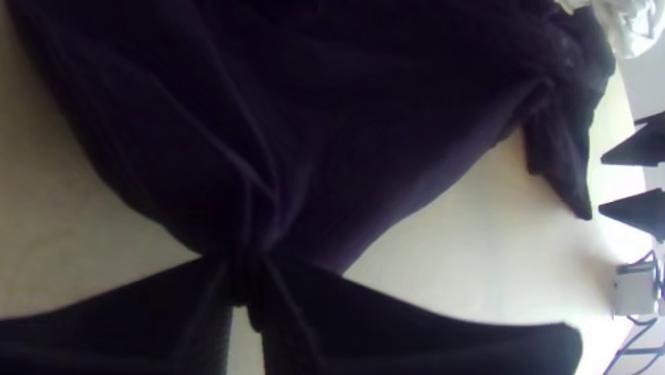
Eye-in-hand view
Ranking the spot at (606, 170) and the spot at (34, 74) by depth, the farther comes out as the spot at (606, 170).
The camera is separated from the spot at (284, 81) by 0.215 m.
Between the spot at (242, 374) and the spot at (19, 106), the more distant from the lens is the spot at (242, 374).
The vector from the spot at (34, 74) to the spot at (27, 246) has a length of 0.066 m.
The vector from the spot at (284, 81) to the spot at (606, 170) has a length of 0.514 m.
In this image, the depth of the spot at (27, 246) is roughly 0.133 m.
